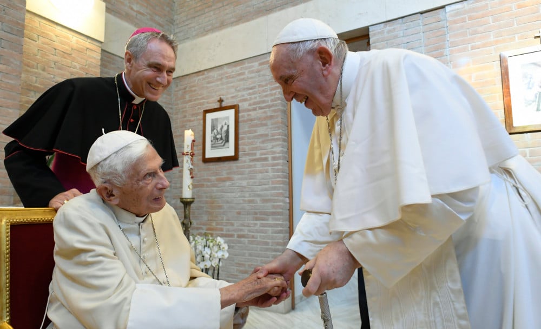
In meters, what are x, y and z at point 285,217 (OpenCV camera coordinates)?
(0.20, 0.71, 4.95)

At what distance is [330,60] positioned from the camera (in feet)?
4.72

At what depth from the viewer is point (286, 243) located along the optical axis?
4934 millimetres

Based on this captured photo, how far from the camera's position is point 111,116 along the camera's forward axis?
7.70ft

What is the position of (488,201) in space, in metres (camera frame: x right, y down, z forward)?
(0.72, 0.12, 1.20)

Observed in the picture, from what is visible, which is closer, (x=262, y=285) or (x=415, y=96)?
(x=415, y=96)

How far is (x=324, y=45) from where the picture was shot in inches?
56.6

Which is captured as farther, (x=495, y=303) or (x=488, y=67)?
(x=488, y=67)

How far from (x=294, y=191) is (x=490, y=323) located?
3985 mm

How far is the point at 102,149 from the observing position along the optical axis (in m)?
1.63

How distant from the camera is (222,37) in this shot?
5836 mm

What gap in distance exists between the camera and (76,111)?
2.16 metres

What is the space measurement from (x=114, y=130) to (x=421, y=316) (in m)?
2.03

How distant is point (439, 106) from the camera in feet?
3.66

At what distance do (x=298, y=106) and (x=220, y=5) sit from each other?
2236 millimetres

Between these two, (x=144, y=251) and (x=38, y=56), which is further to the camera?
(x=38, y=56)

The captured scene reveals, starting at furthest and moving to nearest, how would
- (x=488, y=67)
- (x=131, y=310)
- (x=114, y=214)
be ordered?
(x=488, y=67) > (x=114, y=214) > (x=131, y=310)

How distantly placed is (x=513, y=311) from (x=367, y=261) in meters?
0.48

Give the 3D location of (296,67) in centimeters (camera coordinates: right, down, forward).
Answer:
(10, -38, 145)

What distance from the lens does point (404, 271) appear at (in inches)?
43.6

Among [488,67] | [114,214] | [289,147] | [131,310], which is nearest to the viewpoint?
[131,310]

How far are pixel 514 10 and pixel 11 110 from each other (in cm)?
517

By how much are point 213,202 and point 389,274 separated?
465cm
